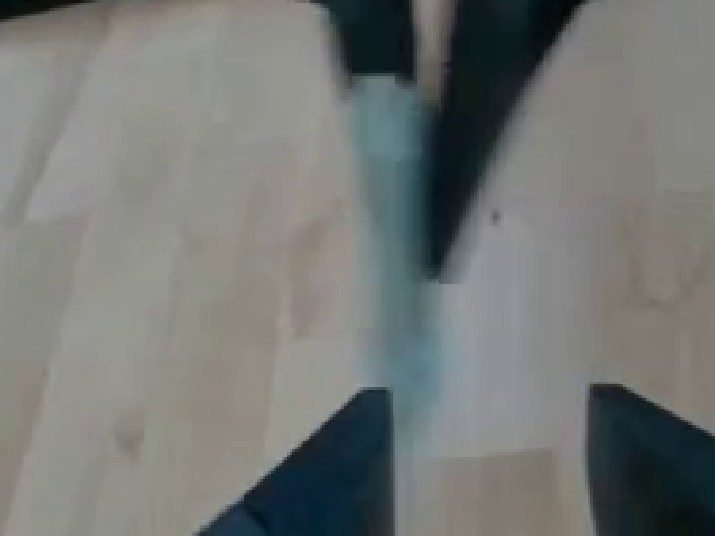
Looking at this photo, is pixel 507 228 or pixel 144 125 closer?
pixel 507 228

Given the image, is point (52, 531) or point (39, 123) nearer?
point (52, 531)

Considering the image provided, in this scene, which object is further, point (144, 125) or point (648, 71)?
point (144, 125)

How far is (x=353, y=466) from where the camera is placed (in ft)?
0.27

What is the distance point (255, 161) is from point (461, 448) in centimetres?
16.4

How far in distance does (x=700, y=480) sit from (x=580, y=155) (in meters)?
0.27

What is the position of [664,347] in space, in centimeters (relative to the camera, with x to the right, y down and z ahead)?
(9.9, 2.6, 27.7)

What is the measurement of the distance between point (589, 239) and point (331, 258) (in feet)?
0.32

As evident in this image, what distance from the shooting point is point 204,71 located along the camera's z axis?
0.42 m

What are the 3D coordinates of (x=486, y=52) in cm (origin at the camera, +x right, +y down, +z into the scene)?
(2.0, -3.3, 13.4)

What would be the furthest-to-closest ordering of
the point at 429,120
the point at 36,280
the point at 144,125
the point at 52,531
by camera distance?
the point at 144,125
the point at 36,280
the point at 52,531
the point at 429,120

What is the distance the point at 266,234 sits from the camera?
356mm

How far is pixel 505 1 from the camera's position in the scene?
5.27 inches

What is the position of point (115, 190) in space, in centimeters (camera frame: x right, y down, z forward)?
(-10.8, -3.5, 39.8)

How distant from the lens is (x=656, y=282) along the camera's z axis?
29.1 cm

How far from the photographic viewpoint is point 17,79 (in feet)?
1.53

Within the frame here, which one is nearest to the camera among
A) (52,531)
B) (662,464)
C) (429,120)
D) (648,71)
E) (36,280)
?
(662,464)

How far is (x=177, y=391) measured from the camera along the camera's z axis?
0.33m

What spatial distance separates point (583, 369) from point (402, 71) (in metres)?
0.17

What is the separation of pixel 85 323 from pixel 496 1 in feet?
0.87

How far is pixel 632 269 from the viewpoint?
0.30m

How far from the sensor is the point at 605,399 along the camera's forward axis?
100mm

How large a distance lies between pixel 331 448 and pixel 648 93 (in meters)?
0.29
